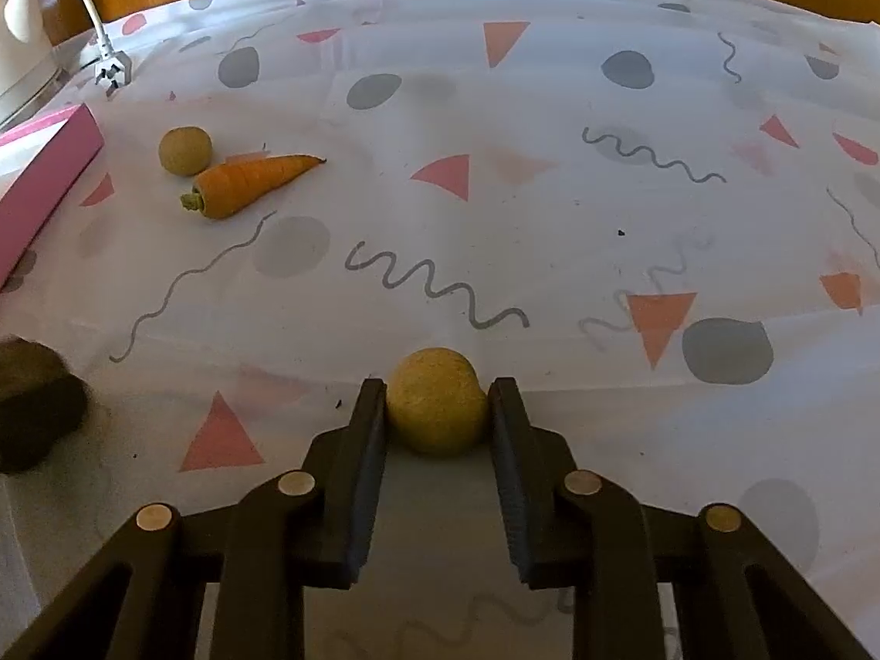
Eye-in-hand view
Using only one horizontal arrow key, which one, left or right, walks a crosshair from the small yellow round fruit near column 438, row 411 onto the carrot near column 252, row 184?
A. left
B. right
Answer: A. left
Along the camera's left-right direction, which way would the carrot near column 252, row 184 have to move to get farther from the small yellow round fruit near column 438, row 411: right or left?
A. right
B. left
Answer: B. left
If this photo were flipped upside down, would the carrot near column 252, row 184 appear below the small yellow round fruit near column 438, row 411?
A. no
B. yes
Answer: B. yes
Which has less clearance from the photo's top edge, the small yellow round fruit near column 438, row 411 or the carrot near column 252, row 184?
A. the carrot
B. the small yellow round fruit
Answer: A. the carrot
